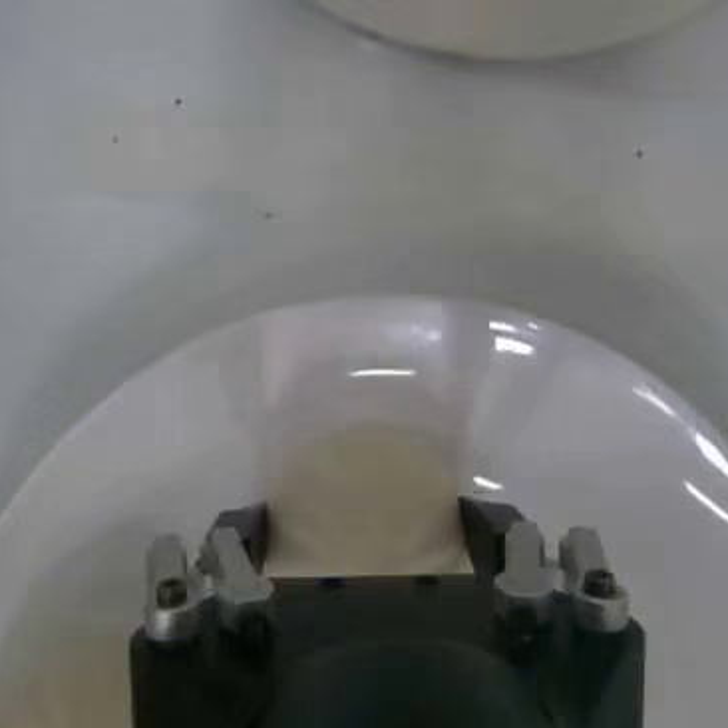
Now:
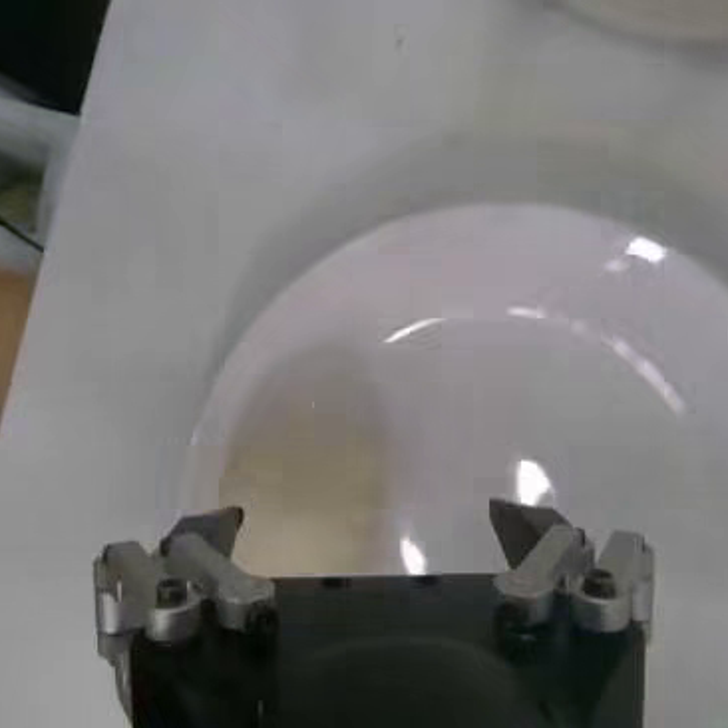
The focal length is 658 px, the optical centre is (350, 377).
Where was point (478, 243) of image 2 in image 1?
[301, 354]
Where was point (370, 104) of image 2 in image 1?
[144, 188]
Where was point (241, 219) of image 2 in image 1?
out of view
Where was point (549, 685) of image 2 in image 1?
on the gripper
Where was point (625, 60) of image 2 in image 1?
[459, 92]
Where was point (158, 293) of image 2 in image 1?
out of view
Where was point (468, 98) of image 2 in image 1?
[270, 164]
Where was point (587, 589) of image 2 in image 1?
on the gripper
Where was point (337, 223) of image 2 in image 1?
[120, 350]
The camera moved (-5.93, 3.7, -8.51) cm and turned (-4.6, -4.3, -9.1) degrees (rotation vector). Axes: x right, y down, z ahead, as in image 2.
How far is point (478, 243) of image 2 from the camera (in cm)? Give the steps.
In image 1: (301, 354)
Lens distortion: small
Corrected for the turn = (301, 354) rotated by (4.6, 4.3, 9.1) degrees = (359, 298)
Parallax in x = 359 − 478 = -119 px
Pixels from centre = 359 − 350 = 9 px
Depth = (focal length × move right − pixels from centre × move ahead) ÷ parallax = (658 × (-5.93) − 9 × (-8.51)) ÷ (-119) = (-3901.94 − (-76.59)) ÷ (-119) = -3825.35 ÷ (-119) = 32.1 cm
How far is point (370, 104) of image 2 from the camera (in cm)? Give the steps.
In image 1: (144, 188)
Lens distortion: small
Corrected for the turn = (144, 188) rotated by (4.6, 4.3, 9.1) degrees = (229, 107)
Parallax in x = 229 − 370 = -141 px
Pixels from centre = 229 − 350 = -121 px
Depth = (focal length × move right − pixels from centre × move ahead) ÷ parallax = (658 × (-5.93) − (-121) × (-8.51)) ÷ (-141) = (-3901.94 − 1029.71) ÷ (-141) = -4931.65 ÷ (-141) = 35.0 cm
